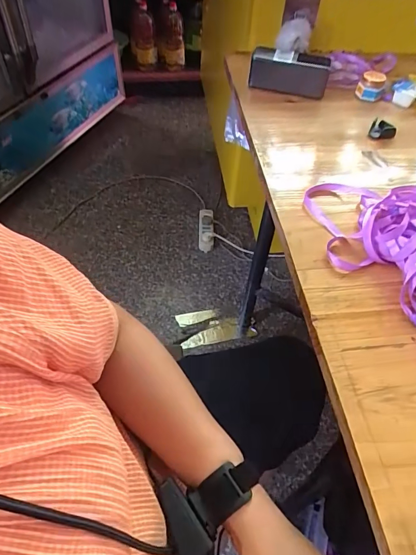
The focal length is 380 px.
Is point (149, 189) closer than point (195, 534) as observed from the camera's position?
No

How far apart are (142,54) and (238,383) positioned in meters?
2.220

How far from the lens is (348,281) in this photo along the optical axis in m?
0.397

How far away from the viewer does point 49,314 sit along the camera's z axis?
0.259 meters

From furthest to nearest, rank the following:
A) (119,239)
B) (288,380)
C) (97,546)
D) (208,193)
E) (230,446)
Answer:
(208,193), (119,239), (288,380), (230,446), (97,546)

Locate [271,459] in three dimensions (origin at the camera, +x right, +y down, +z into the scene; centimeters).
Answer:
(11.1, 32.0, 66.7)

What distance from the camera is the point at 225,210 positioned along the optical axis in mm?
1562

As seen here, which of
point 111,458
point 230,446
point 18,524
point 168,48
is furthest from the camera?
point 168,48

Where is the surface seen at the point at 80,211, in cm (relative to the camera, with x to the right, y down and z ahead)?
(-52.5, -26.9, 155.6)

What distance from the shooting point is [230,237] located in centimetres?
147.1

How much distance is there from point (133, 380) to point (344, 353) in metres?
0.201

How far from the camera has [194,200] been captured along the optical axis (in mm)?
1594

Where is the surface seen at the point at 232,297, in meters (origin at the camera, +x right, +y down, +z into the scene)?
(0.084, 0.069, 1.286)

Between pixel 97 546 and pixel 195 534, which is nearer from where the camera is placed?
pixel 97 546

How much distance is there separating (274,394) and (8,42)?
61.83 inches

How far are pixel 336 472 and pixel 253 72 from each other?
70.6 centimetres

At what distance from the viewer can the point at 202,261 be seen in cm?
138.6

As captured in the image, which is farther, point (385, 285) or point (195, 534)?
point (385, 285)

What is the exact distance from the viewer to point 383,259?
1.340 feet

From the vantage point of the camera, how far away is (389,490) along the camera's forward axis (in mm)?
278

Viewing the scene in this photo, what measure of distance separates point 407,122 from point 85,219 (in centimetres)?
119.0

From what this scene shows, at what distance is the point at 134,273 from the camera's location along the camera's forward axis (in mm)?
1365

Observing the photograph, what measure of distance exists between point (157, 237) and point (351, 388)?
3.913 ft
